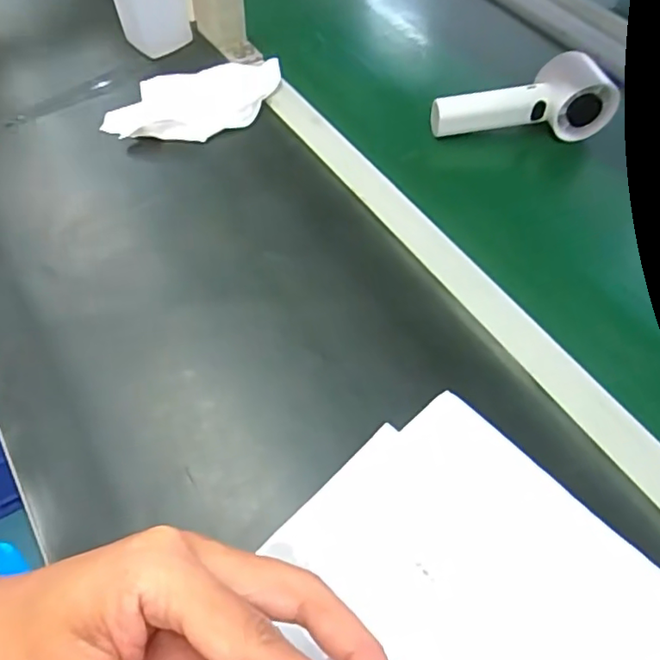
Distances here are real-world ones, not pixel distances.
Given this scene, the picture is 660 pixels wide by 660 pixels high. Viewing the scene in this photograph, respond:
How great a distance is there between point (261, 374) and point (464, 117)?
297 millimetres

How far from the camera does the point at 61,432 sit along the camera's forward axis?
36.3 cm

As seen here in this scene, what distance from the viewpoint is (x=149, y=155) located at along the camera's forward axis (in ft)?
1.656

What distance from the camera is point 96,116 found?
52.6 centimetres

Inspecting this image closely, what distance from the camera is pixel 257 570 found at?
0.188m

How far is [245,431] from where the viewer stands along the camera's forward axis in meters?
0.362

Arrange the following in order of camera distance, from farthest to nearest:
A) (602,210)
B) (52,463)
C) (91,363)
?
(602,210) > (91,363) > (52,463)

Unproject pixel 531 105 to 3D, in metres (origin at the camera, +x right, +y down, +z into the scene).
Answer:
(0.177, -0.197, 0.500)

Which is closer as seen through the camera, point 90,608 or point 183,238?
point 90,608

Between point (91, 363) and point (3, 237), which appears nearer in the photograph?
point (91, 363)

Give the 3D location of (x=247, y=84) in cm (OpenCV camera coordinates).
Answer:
(-7.6, -22.7, 52.5)

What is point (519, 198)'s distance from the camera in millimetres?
568

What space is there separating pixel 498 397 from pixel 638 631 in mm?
144

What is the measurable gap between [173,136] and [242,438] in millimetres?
296

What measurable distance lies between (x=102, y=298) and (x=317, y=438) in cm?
19.8

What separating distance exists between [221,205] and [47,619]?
14.00 inches

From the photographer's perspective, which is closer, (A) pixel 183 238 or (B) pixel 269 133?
(A) pixel 183 238

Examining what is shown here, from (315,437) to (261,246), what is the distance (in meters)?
0.165

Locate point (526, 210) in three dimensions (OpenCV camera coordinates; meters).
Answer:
(0.198, -0.121, 0.574)

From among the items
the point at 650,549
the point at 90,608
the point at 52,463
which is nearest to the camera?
the point at 90,608

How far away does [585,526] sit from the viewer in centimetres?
32.3

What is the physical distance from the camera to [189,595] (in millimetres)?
164

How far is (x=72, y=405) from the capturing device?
0.375 m
